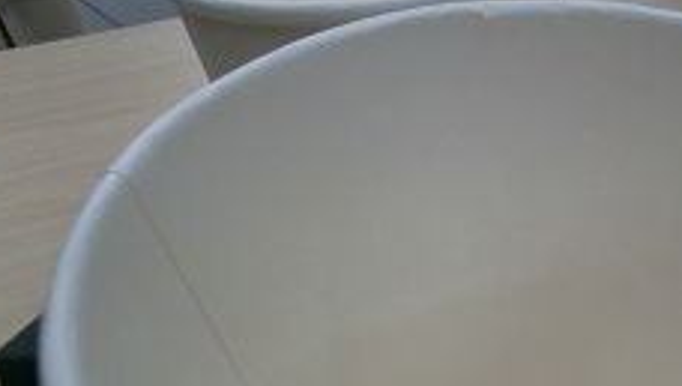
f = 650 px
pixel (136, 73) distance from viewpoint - 0.36 m.
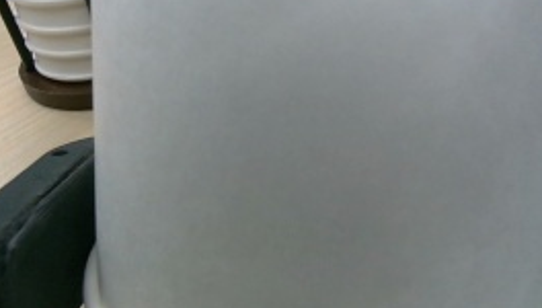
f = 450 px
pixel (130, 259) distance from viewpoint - 0.06 m.
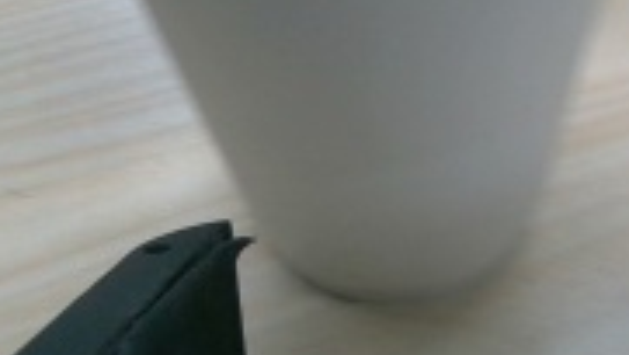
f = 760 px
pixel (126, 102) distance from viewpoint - 0.20 m.
